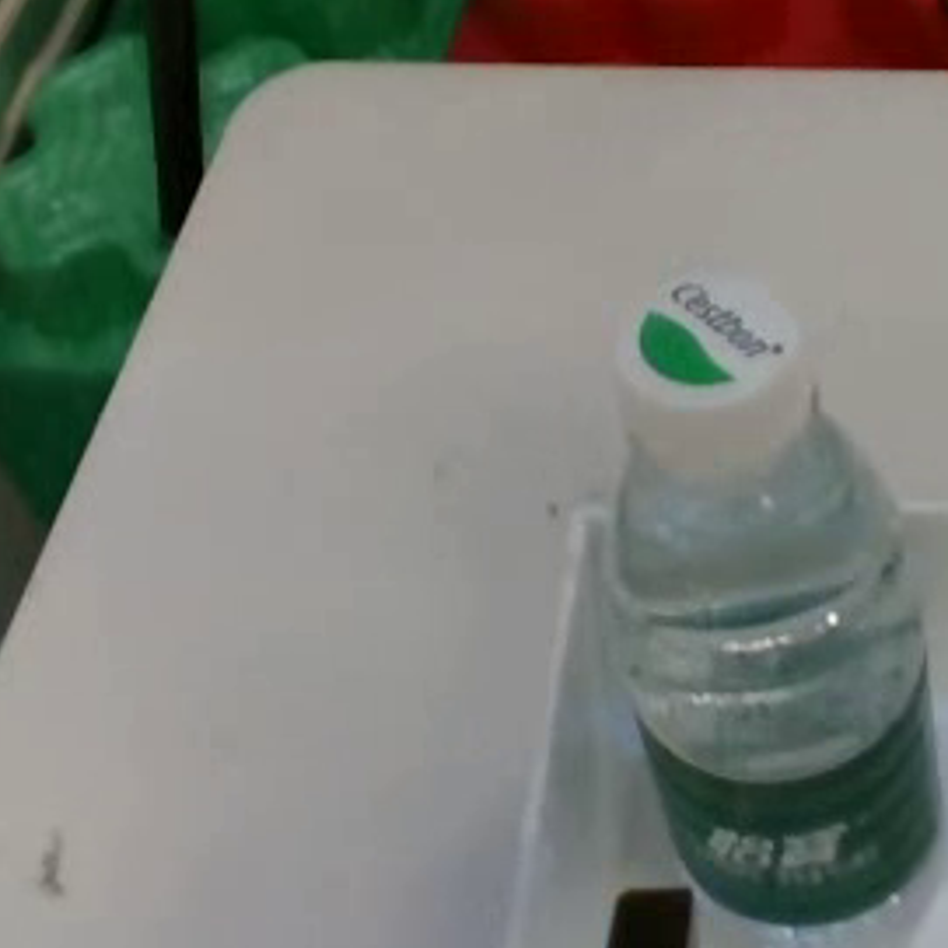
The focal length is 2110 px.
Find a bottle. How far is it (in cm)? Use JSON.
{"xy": [757, 582], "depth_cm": 36.9}
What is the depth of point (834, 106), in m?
0.662
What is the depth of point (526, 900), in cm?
42.0
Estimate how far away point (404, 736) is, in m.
0.540
